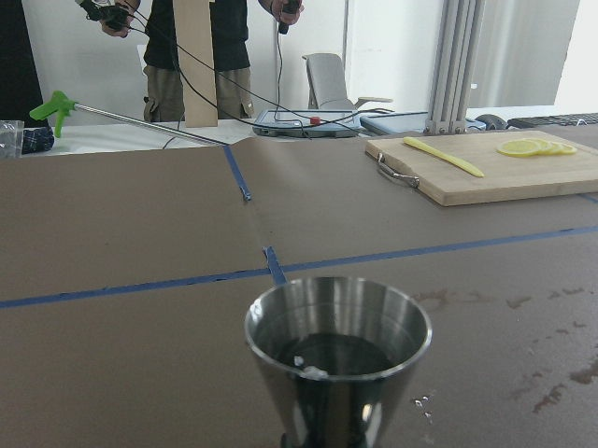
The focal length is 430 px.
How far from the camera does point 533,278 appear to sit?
362mm

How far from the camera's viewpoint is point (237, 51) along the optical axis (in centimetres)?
159.7

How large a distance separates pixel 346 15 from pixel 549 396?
2622mm

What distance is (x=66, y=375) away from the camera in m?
0.261

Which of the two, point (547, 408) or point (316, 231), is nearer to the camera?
point (547, 408)

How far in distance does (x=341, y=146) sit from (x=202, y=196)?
0.293m

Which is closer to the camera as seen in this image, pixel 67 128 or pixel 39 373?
pixel 39 373

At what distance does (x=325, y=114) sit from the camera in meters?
1.313

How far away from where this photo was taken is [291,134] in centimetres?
118.6

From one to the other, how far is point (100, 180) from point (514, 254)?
491mm

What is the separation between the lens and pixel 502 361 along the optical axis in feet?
0.901

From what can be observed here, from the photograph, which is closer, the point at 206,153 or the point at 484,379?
the point at 484,379

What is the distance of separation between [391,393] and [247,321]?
0.216 ft

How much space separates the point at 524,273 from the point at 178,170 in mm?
444

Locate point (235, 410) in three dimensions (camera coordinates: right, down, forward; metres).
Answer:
(-0.035, 0.101, 0.240)

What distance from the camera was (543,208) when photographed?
19.40 inches

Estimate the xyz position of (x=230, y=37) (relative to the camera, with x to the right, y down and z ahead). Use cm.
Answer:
(-24.9, -68.0, 156.4)

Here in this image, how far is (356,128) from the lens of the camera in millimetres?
1169

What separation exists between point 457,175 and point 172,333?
0.397m

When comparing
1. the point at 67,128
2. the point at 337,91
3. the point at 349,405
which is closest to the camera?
the point at 349,405

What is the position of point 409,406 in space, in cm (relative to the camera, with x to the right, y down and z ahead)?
(6.1, 10.1, 24.3)

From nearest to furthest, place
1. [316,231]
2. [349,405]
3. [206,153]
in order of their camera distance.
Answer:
[349,405], [316,231], [206,153]

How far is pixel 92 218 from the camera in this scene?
46.1 centimetres
